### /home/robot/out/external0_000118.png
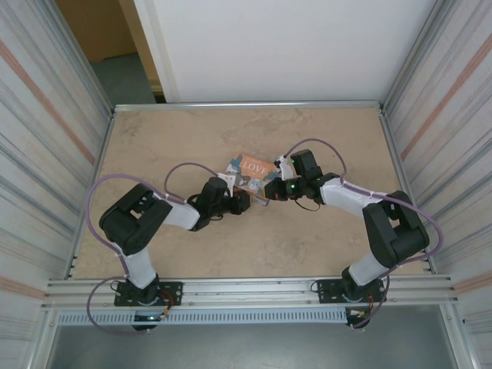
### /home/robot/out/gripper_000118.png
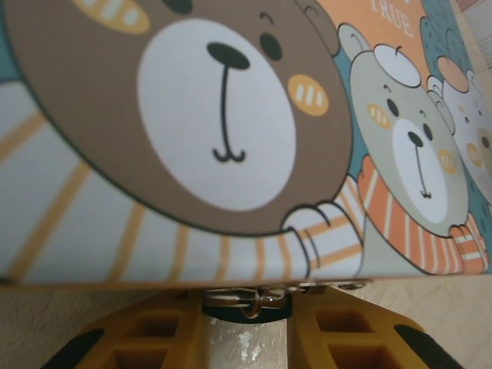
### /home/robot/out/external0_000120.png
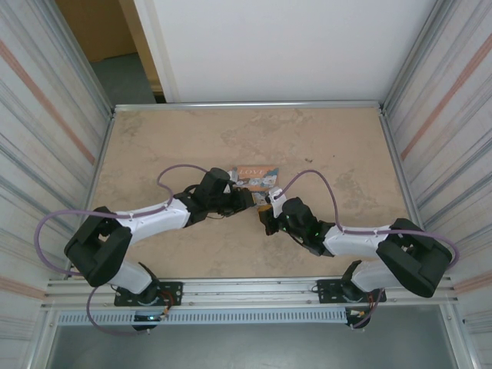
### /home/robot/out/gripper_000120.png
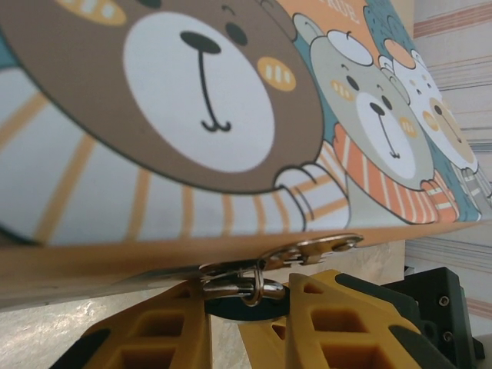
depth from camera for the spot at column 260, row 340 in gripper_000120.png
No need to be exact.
Relative to the camera, the spot at column 260, row 340 in gripper_000120.png sits at a depth of 12 centimetres.
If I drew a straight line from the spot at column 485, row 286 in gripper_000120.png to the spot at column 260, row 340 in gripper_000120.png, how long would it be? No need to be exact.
Measured in 3D, the distance from the spot at column 485, row 286 in gripper_000120.png to the spot at column 260, row 340 in gripper_000120.png is 64 centimetres.
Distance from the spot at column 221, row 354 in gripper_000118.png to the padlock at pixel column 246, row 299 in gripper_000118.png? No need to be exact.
The vector from the padlock at pixel column 246, row 299 in gripper_000118.png to the spot at column 221, row 354 in gripper_000118.png has a length of 4 centimetres.
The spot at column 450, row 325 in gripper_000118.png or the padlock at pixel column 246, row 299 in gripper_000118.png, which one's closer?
Looking at the padlock at pixel column 246, row 299 in gripper_000118.png and the spot at column 450, row 325 in gripper_000118.png, the camera sits closer to the padlock at pixel column 246, row 299 in gripper_000118.png.
